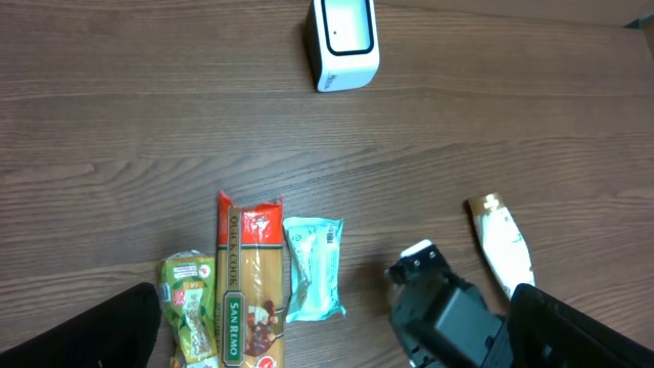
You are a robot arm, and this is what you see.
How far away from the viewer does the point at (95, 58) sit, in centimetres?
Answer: 42.2 centimetres
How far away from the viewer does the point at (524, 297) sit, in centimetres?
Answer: 8.3 centimetres
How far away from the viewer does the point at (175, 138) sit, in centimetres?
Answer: 43.1 centimetres
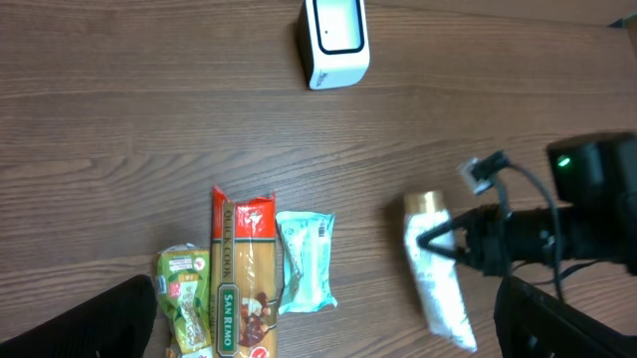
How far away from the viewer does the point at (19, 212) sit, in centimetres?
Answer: 36.5 centimetres
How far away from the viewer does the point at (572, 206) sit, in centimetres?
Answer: 32.4 centimetres
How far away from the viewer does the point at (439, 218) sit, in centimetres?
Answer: 42.2 centimetres
